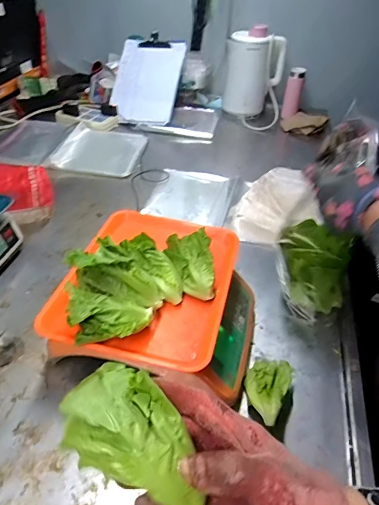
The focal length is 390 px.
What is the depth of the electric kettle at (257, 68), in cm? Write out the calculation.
Opposite edges: (248, 30), (248, 117)
True size ~ 31.7 cm
Size in pixels = 117 - 30 = 87 px
Distance from the camera = focal length * true size / size in pixels = 390 * 31.7 / 87 = 142.1 cm
